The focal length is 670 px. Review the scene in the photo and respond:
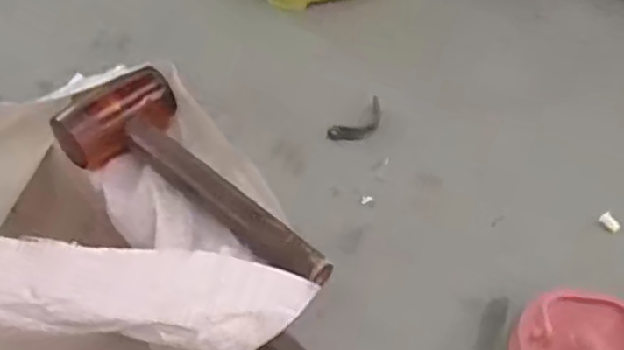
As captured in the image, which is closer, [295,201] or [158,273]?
[158,273]

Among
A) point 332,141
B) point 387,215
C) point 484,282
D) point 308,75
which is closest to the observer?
point 484,282

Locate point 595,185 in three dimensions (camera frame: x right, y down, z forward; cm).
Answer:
(23.9, 0.9, 56.1)

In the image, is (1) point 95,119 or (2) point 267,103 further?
(2) point 267,103

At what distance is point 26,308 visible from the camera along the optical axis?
16.24 inches

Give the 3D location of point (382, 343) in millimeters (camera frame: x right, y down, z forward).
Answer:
(49, 117, 461)

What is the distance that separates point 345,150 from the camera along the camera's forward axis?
60.3cm

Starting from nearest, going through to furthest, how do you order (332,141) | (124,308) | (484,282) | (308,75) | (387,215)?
1. (124,308)
2. (484,282)
3. (387,215)
4. (332,141)
5. (308,75)

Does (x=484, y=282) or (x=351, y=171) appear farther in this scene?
(x=351, y=171)

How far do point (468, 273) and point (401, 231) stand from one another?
0.206ft

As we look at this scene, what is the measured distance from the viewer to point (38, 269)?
0.438m

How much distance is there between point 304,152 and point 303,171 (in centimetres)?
2.4

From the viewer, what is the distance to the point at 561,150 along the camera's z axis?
58.8 cm

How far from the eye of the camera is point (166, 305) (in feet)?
1.435

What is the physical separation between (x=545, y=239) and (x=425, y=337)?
5.39 inches

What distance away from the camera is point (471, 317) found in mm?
473

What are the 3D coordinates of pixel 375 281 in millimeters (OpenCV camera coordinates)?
(48, 80, 499)

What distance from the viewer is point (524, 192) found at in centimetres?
55.7

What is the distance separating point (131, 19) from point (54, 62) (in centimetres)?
9.5

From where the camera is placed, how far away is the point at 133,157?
0.585 m

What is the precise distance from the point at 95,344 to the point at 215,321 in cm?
22.1

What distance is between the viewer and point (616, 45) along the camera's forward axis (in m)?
0.755

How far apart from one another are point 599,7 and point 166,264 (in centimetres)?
62.3
